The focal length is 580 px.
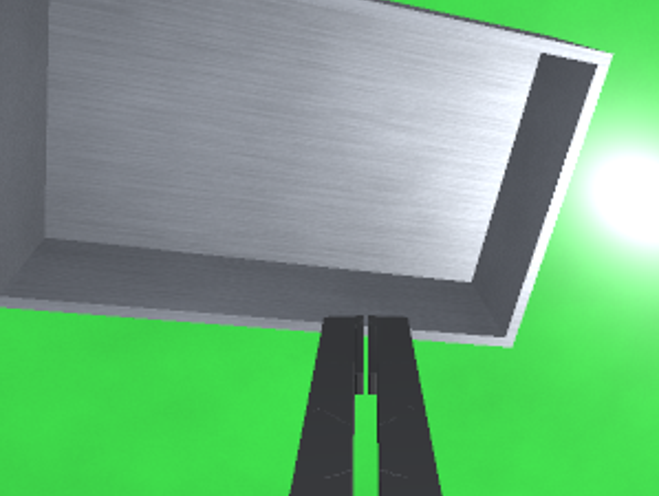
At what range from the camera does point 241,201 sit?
14.6 cm

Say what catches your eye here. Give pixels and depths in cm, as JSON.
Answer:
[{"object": "tray", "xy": [258, 144], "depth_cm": 13.9}]

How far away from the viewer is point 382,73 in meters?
0.134

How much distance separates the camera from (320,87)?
0.134 meters

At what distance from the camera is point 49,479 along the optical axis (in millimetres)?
184

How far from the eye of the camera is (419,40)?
13.1 centimetres
